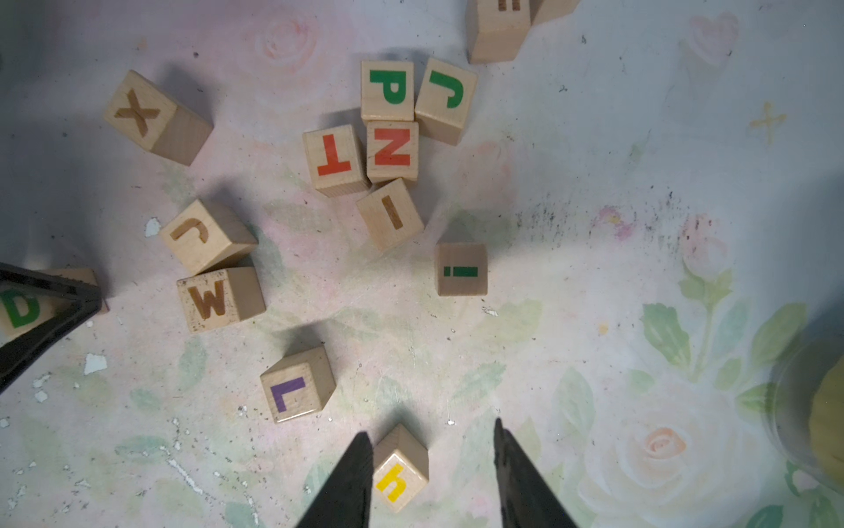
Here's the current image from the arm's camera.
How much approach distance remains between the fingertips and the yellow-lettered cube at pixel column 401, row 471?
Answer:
0.049 metres.
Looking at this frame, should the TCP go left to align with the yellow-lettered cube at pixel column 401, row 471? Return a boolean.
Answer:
true
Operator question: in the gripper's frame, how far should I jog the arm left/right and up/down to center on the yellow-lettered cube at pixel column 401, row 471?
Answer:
Left: 0.015 metres, then down: 0.095 metres.
